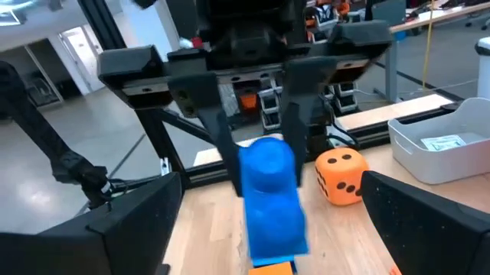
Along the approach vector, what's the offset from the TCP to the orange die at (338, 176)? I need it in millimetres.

Close to 283 mm.

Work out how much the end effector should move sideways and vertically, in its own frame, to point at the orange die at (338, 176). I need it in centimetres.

Go 15.0 cm to the right and 15.5 cm down.

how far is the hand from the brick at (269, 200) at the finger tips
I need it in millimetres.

It's 21 mm.

